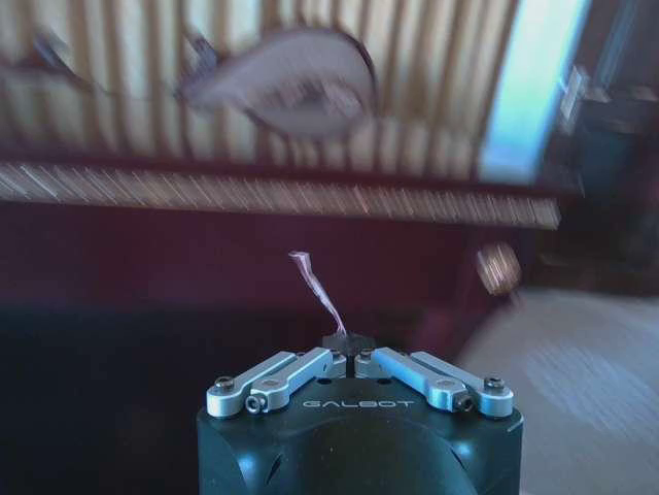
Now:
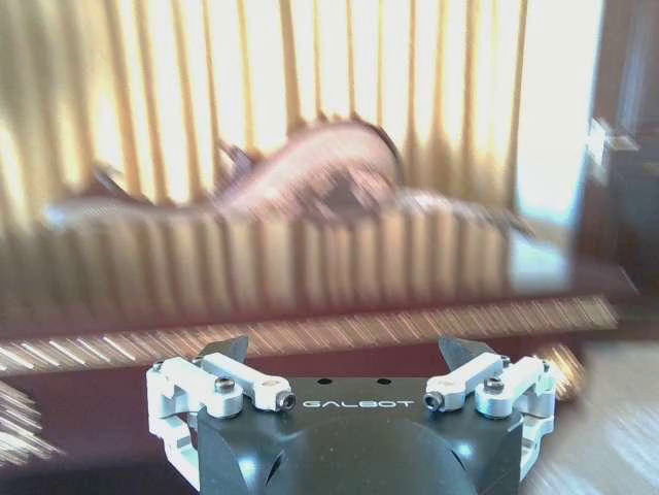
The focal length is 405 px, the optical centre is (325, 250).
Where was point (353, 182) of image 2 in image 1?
[324, 94]
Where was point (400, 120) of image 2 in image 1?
[381, 42]
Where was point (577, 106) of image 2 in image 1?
[561, 48]
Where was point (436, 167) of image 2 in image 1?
[411, 97]
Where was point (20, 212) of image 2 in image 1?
out of view
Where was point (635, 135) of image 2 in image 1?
[608, 87]
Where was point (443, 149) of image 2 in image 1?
[421, 78]
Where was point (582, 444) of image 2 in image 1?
[498, 367]
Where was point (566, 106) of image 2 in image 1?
[551, 47]
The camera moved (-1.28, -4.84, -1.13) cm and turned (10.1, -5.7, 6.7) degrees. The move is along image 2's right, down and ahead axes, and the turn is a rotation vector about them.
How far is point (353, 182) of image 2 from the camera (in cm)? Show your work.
Match in image 1: (324, 94)
Lens distortion: small
Corrected for the turn = (324, 94) rotated by (-10.1, 5.7, -6.7) degrees = (350, 170)
Shift in y = 170 - 182 = -12 px
Pixels from centre = 170 - 250 = -80 px
Depth = (focal length * move down - pixels from centre * move ahead) / shift = (405 * (-4.84) - (-80) * (-1.13)) / (-12) = (-1960.2 - 90.4) / (-12) = -2050.6 / (-12) = 170.9 cm
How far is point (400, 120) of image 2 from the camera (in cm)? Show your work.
Match in image 1: (381, 42)
Lens distortion: small
Corrected for the turn = (381, 42) rotated by (-10.1, 5.7, -6.7) degrees = (398, 116)
Shift in y = 116 - 120 = -4 px, too small to triangulate
Estimated depth: about 248.2 cm
